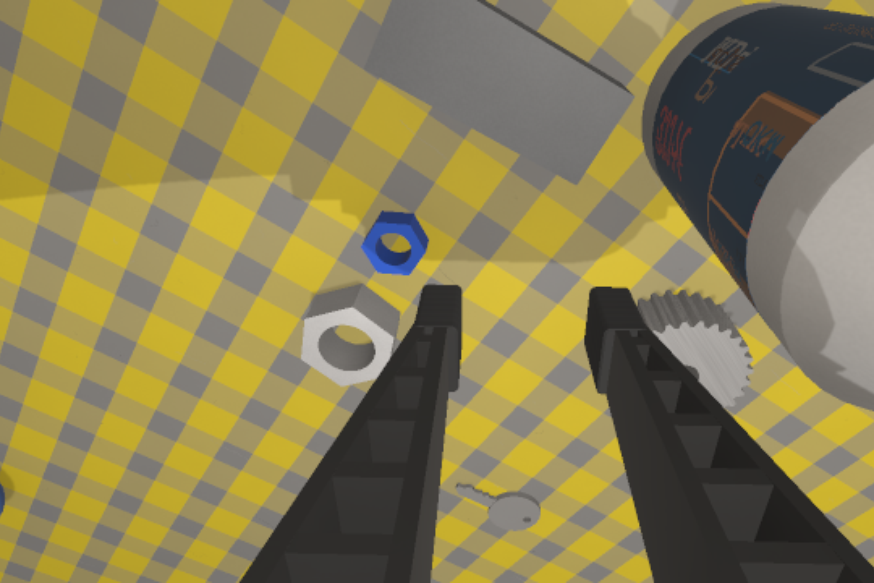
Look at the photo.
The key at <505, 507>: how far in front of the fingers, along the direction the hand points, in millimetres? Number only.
60
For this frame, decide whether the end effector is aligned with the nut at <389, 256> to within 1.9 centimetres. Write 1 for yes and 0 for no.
0
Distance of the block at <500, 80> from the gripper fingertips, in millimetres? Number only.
64
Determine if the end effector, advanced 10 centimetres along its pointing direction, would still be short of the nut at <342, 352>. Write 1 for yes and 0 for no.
0
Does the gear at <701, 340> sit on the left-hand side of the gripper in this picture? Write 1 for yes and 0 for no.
0
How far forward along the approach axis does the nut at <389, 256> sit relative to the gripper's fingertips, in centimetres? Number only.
5.3
